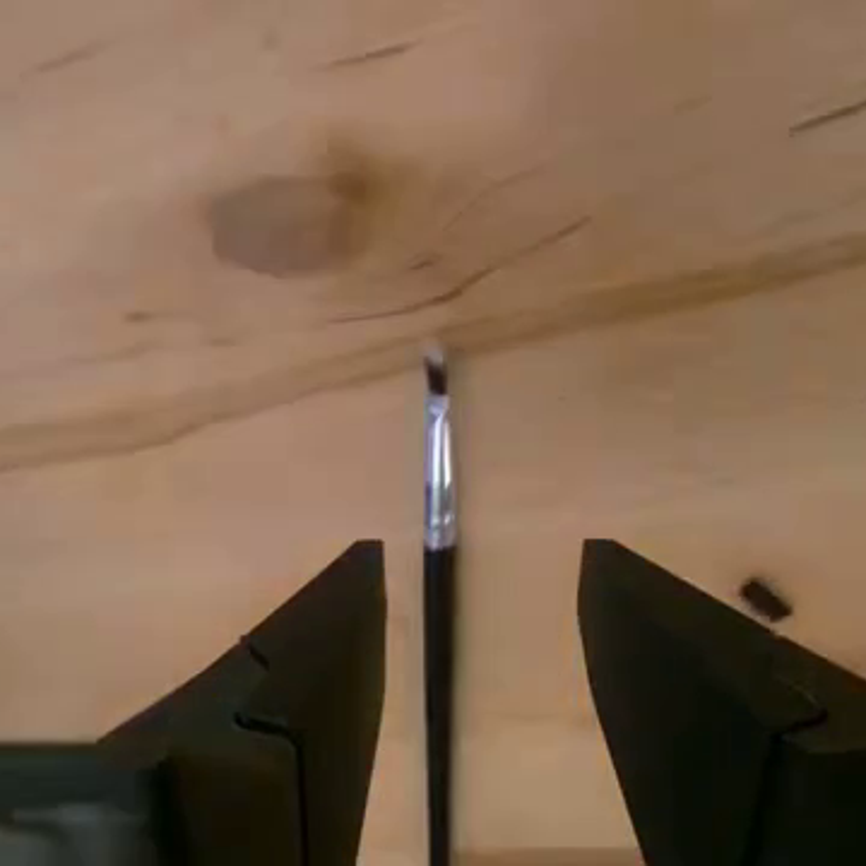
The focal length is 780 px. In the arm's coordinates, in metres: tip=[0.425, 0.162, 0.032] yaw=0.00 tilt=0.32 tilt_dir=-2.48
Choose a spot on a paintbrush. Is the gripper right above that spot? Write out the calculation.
Paintbrush: at (436, 542)
Where the gripper would land: (530, 441)
Gap right in the picture ≈ -0.016 m
Gap up in the picture ≈ -0.023 m
Picture right, in the arm's axes = (cos(yaw), sin(yaw)) = (cos(0.00), sin(0.00)) = (1.000, 0.000)
Picture up, in the arm's axes = (-sin(yaw), cos(yaw)) = (0.000, 1.000)
Move = gap right * picture right + gap up * picture up = -0.016 * (1.000, 0.000) + (-0.023) * (0.000, 1.000) = (-0.016, -0.023) m
Goal = tip + move = (0.425, 0.162) + (-0.016, -0.023) = (0.409, 0.139) m
Length of the move = sqrt((-0.016)^2 + (-0.023)^2) = 0.028 m
Lined up (within 0.02 m)? 0.028 >= 0.02, so no
